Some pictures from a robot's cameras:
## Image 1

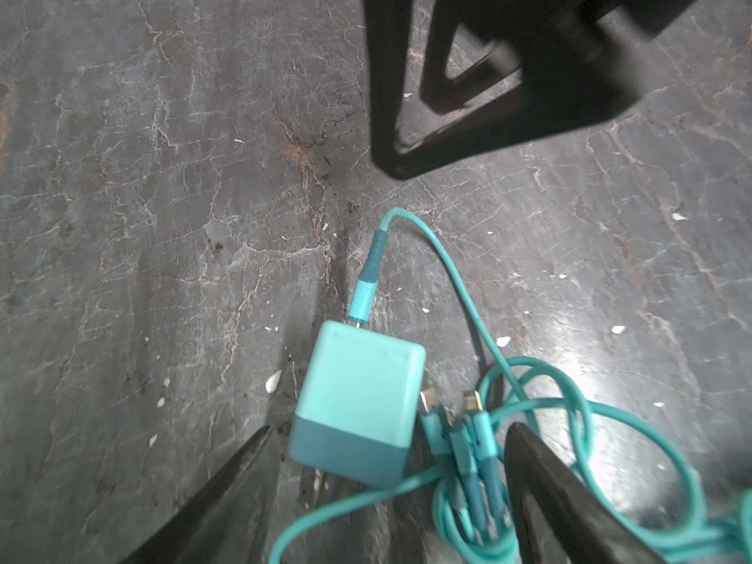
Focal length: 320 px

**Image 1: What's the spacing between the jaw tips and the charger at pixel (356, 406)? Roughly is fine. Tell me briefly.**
About 2 cm straight-line.

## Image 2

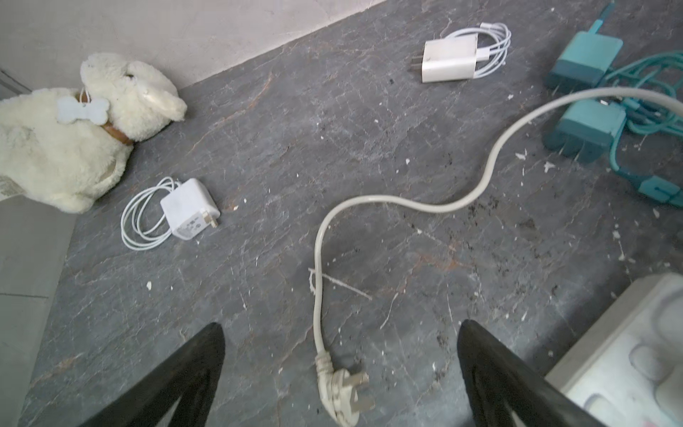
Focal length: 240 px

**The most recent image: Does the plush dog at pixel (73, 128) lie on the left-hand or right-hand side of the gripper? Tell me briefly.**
Left!

